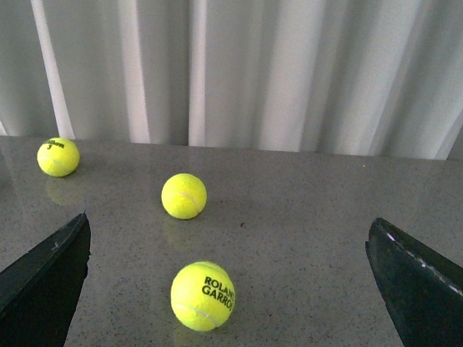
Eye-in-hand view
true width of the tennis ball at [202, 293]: 0.065m.
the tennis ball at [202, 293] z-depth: 0.323m.
